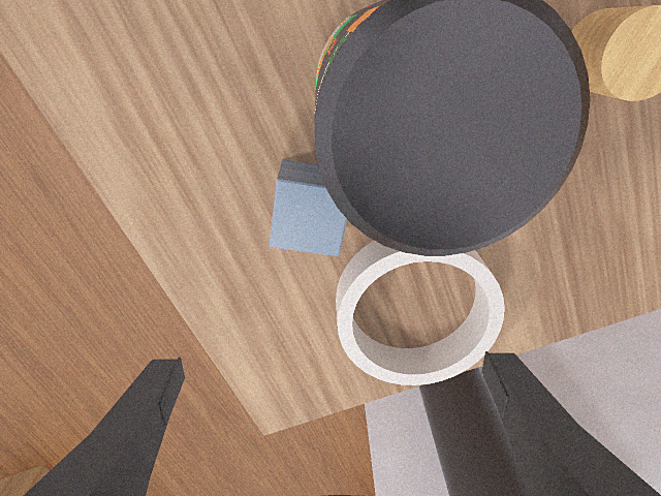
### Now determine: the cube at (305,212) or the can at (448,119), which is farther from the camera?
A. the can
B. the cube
B

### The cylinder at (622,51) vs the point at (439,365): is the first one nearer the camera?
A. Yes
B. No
A

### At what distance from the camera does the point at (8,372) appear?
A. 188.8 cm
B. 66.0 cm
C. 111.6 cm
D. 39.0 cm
C

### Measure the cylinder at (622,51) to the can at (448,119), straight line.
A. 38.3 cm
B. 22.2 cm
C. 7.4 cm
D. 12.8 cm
D

